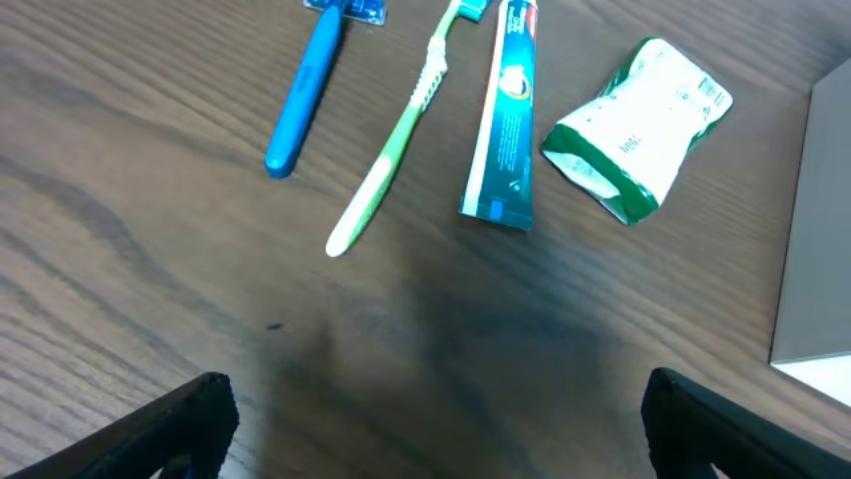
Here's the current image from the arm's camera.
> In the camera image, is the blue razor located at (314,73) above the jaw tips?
Yes.
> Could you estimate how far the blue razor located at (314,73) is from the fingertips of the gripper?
16.0 centimetres from the fingertips.
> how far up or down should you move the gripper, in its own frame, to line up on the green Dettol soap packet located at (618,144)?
Go 2.8 centimetres up.
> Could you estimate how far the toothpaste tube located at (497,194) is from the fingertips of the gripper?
11.5 centimetres from the fingertips.
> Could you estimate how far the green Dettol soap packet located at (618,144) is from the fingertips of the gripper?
14.2 centimetres from the fingertips.
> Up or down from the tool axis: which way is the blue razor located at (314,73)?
Shift up.
